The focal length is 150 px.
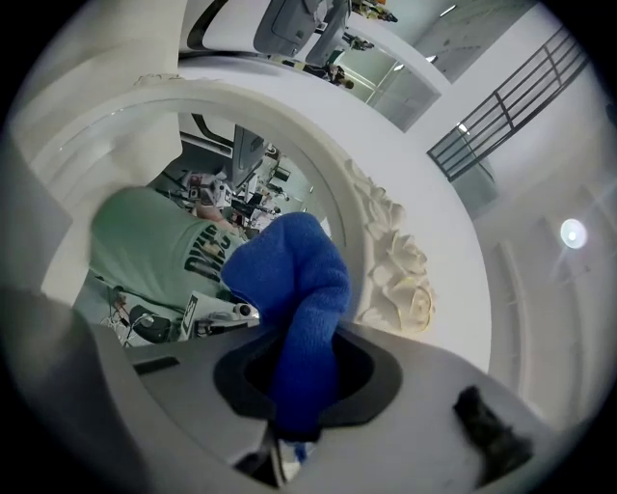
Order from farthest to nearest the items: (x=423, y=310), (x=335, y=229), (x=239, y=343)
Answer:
(x=335, y=229), (x=423, y=310), (x=239, y=343)

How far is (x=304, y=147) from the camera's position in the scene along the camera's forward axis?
0.197 metres

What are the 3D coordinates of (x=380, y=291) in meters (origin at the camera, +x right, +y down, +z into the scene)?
(0.057, 0.037, 0.108)

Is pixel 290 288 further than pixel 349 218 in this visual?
No

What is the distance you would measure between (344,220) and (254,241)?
0.321ft

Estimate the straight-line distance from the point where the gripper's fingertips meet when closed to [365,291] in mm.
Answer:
54

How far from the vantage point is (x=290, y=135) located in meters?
0.201

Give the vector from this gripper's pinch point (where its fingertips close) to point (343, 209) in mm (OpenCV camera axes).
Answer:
(46, -95, 55)

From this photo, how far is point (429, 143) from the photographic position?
1.514 meters

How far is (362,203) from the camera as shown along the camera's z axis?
0.501 ft

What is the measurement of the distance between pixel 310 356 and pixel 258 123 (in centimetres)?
32.9

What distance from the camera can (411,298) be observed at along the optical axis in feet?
0.337

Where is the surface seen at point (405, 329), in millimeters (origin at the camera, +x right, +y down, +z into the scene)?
(73, 64, 91)

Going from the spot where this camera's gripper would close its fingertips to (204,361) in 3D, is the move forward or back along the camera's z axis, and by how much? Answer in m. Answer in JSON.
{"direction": "back", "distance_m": 0.062}

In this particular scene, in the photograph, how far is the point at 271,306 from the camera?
101 millimetres

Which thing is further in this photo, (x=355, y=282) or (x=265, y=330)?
(x=355, y=282)

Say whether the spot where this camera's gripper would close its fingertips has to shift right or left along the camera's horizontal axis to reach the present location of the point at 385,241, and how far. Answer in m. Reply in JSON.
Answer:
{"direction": "right", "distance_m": 0.081}

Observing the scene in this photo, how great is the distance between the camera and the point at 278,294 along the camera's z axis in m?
0.102

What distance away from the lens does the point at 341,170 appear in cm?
17.3

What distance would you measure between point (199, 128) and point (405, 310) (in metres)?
1.089

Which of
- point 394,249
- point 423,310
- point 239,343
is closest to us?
point 239,343

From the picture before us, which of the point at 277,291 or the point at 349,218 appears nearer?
the point at 277,291

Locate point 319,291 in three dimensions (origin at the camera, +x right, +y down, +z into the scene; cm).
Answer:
(0.7, 3.0, 9.5)

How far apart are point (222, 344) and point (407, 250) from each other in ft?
0.543

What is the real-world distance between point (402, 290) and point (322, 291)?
7.0 centimetres

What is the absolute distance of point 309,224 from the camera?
0.109 m

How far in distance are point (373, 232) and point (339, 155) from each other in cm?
12.4
